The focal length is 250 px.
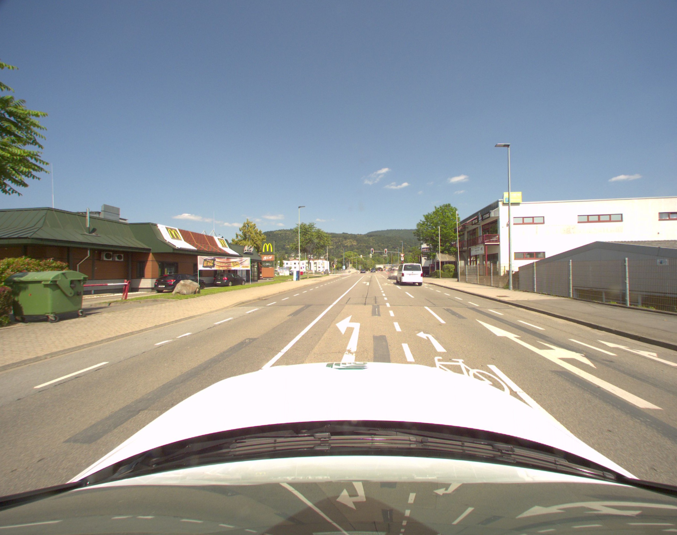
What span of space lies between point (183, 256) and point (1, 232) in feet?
33.0

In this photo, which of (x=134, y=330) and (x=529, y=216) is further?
(x=529, y=216)

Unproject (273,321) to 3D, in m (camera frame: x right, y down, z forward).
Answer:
(-2.08, 1.64, 7.54)

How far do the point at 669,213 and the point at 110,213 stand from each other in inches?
2098

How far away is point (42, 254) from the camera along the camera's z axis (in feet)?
49.0

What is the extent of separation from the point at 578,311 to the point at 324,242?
108 ft

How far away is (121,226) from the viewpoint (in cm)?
1933

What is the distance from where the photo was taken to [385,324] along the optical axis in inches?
266

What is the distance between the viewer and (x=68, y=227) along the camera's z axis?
15532 millimetres

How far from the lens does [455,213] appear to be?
126ft

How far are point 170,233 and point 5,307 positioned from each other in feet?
53.9

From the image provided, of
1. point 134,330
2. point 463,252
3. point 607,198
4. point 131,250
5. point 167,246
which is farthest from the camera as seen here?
point 463,252

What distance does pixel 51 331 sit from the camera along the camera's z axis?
638cm

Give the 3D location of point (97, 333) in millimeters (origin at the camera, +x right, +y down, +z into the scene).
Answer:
(-6205, 1674, 6386)

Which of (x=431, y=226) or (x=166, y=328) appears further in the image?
(x=431, y=226)

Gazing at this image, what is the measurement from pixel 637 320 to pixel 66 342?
14011 mm

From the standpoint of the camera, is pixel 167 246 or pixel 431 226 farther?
pixel 431 226

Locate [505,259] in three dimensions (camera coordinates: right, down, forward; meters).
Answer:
(18.46, -0.79, 28.79)

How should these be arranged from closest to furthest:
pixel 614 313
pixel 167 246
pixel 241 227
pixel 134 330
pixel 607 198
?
pixel 134 330
pixel 614 313
pixel 167 246
pixel 607 198
pixel 241 227

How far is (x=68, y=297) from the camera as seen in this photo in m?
7.43

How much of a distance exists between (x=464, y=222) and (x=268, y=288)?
3366 centimetres

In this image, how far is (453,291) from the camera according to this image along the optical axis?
16.9m

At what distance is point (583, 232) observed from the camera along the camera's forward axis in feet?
91.5
